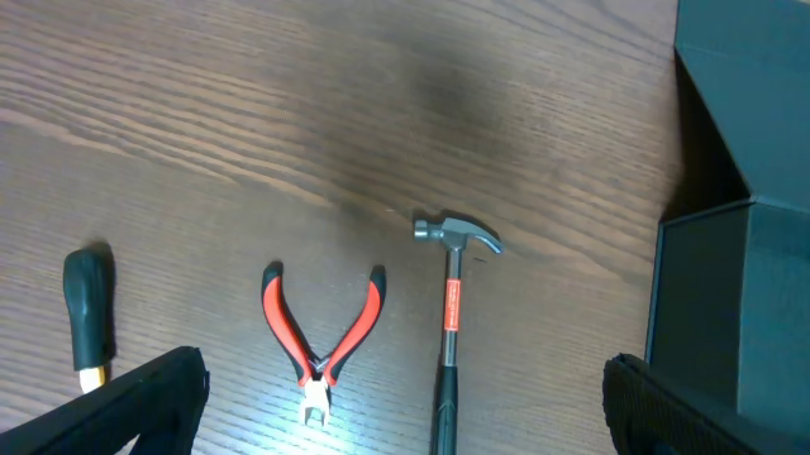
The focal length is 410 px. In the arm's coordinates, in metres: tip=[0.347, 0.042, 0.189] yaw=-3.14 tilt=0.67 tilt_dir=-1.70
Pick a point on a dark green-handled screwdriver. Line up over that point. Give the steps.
Dark green-handled screwdriver: pixel (89, 276)
Going straight down, the gripper lands at: (376, 334)
Error right in the image ≈ -0.187 m
Error up in the image ≈ 0.035 m
Image right, in the arm's axes = (cos(yaw), sin(yaw)) = (cos(-3.14), sin(-3.14)) = (-1.000, -0.002)
Image up, in the arm's axes = (-sin(yaw), cos(yaw)) = (0.002, -1.000)
Move = error right × image right + error up × image up = -0.187 × (-1.000, -0.002) + 0.035 × (0.002, -1.000) = (0.187, -0.035) m
Goal = tip + move = (0.347, 0.042) + (0.187, -0.035) = (0.534, 0.007) m
Distance to move = √(0.187² + (-0.035)²) = 0.190 m
Already lined up (within 0.02 m)? 0.190 ≥ 0.02, so no
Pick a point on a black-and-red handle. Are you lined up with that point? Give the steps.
Black-and-red handle: pixel (361, 329)
Going straight down, the gripper lands at: (376, 334)
Error right in the image ≈ -0.011 m
Error up in the image ≈ 0.004 m
Image right, in the arm's axes = (cos(yaw), sin(yaw)) = (cos(-3.14), sin(-3.14)) = (-1.000, -0.002)
Image up, in the arm's axes = (-sin(yaw), cos(yaw)) = (0.002, -1.000)
Move = error right × image right + error up × image up = -0.011 × (-1.000, -0.002) + 0.004 × (0.002, -1.000) = (0.011, -0.004) m
Goal = tip + move = (0.347, 0.042) + (0.011, -0.004) = (0.358, 0.038) m
Distance to move = √(0.011² + (-0.004)²) = 0.012 m
Lined up (within 0.02 m)? 0.012 < 0.02, so yes
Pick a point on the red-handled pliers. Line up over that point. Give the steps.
Red-handled pliers: pixel (317, 370)
Going straight down, the gripper lands at: (376, 334)
Error right in the image ≈ -0.039 m
Error up in the image ≈ -0.024 m
Image right, in the arm's axes = (cos(yaw), sin(yaw)) = (cos(-3.14), sin(-3.14)) = (-1.000, -0.002)
Image up, in the arm's axes = (-sin(yaw), cos(yaw)) = (0.002, -1.000)
Move = error right × image right + error up × image up = -0.039 × (-1.000, -0.002) + (-0.024) × (0.002, -1.000) = (0.039, 0.024) m
Goal = tip + move = (0.347, 0.042) + (0.039, 0.024) = (0.386, 0.066) m
Distance to move = √(0.039² + 0.024²) = 0.046 m
Already lined up (within 0.02 m)? 0.046 ≥ 0.02, so no
